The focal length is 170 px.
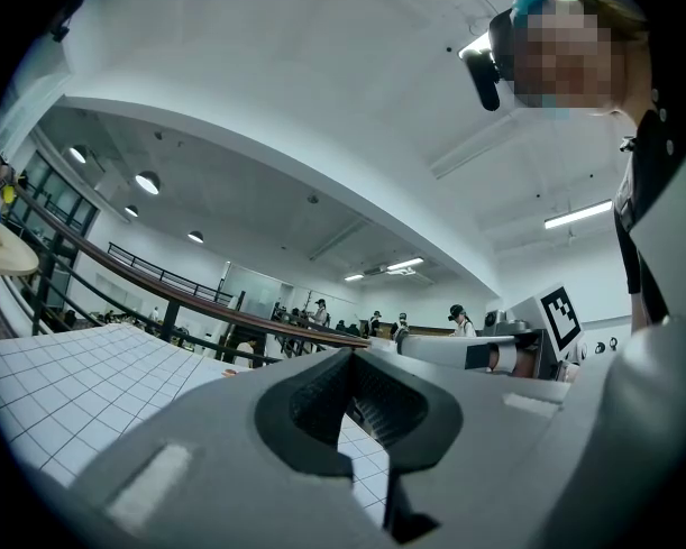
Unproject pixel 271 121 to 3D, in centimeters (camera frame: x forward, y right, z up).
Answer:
(96.3, -56.2, 116.3)

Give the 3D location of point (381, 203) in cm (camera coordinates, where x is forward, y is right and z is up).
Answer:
(133.9, 32.2, 59.9)

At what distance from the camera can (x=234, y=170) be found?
2.349 meters

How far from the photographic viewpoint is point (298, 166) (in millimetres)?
1077

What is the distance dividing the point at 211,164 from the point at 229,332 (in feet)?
11.419

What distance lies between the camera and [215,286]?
3.784 metres

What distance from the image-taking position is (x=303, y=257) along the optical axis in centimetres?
466.3

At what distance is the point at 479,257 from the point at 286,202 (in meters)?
3.542

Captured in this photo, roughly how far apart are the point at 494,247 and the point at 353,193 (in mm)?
3288

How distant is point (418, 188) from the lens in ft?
5.599

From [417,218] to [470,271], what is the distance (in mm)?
1231

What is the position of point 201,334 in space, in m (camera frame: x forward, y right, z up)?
(3.406, -3.506, -1.503)

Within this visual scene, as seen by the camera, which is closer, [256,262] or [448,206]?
[448,206]

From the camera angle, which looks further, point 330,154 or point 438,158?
point 438,158

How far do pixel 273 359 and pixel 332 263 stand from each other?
157.95 inches

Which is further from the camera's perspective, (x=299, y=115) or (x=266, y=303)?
(x=266, y=303)

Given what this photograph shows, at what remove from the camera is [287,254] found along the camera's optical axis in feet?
14.812

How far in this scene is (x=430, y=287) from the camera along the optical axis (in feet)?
12.980

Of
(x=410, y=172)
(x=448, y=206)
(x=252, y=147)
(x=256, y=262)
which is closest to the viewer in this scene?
(x=252, y=147)

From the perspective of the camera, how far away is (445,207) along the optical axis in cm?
194.0

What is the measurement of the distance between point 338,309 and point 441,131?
168.45 inches

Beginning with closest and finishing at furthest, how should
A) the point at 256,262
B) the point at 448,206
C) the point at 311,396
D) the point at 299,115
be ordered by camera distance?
the point at 311,396 < the point at 299,115 < the point at 448,206 < the point at 256,262

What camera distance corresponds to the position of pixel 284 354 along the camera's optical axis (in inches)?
106.35
